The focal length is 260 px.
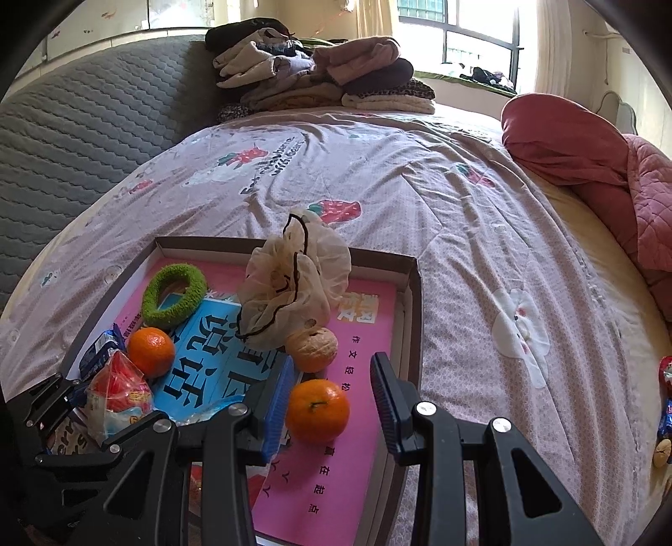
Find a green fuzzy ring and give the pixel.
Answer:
(174, 296)

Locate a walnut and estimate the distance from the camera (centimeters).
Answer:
(312, 350), 15.7 centimeters

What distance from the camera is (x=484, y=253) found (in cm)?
24.3

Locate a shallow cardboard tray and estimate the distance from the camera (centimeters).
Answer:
(414, 294), 19.1 centimeters

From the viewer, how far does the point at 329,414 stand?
126 millimetres

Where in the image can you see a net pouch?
(294, 286)

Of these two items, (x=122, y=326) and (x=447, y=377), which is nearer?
(x=447, y=377)

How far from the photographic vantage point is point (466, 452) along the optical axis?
0.199 ft

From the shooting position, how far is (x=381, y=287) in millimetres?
219

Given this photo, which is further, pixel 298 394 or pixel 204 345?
pixel 204 345

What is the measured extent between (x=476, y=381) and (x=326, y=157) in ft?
1.38

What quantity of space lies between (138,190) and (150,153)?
43.9cm

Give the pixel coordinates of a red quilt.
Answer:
(588,160)

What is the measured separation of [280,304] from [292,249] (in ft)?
0.14

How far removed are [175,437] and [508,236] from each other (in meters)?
0.36

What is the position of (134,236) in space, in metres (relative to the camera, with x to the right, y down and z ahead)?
(-0.315, -0.091, 0.311)

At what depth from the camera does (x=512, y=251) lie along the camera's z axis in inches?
9.65

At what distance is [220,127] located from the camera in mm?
705

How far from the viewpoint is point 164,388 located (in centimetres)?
16.1

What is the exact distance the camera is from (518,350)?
0.16 m

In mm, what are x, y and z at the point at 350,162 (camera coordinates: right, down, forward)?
(30, -225, 402)

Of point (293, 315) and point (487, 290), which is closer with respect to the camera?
point (293, 315)
